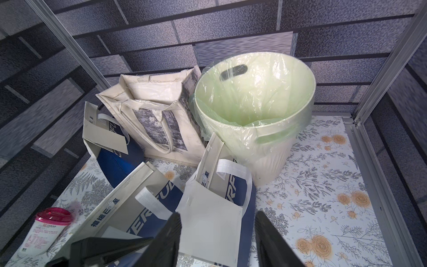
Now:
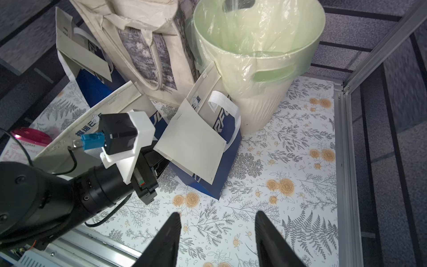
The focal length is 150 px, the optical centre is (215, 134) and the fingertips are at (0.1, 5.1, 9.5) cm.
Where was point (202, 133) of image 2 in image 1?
[216, 208]
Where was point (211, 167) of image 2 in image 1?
[232, 246]
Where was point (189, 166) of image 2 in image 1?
[209, 257]
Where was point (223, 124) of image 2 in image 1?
[235, 187]
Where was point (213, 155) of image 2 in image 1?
[232, 229]
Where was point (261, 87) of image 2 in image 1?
[266, 149]
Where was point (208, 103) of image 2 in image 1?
[216, 173]
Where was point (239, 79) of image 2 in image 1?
[243, 147]
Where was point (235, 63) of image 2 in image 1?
[236, 134]
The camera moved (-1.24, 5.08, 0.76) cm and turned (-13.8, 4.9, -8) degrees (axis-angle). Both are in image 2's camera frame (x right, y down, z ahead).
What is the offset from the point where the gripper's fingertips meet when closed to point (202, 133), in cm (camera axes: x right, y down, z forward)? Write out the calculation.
Same point in image 1: (216, 208)
Lens distortion: small, but non-square pixels can throw off triangulation
Estimated depth ≈ 27.1 cm
Right of the camera = (x − centre x) × depth / focal length = (202 − 215) × 27.1 / 150 = -2.3 cm
Down from the camera = (y − centre y) × depth / focal length = (133 − 134) × 27.1 / 150 = -0.2 cm
From the fingertips = (right, down, depth) − fingertips = (-2.3, -0.2, 27.1) − (0.1, 5.1, 9.5) = (-2.4, -5.3, 17.6) cm
Between the fingers? no
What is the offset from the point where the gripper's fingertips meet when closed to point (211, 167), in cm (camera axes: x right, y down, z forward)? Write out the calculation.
Same point in image 1: (232, 246)
Lens distortion: small, but non-square pixels can throw off triangulation
Estimated depth ≈ 28.2 cm
Right of the camera ≈ -0.8 cm
Down from the camera ≈ 5.8 cm
From the fingertips = (right, down, depth) − fingertips = (-0.8, 5.8, 28.2) − (0.1, 5.1, 9.5) = (-0.9, 0.7, 18.7) cm
Between the fingers? no
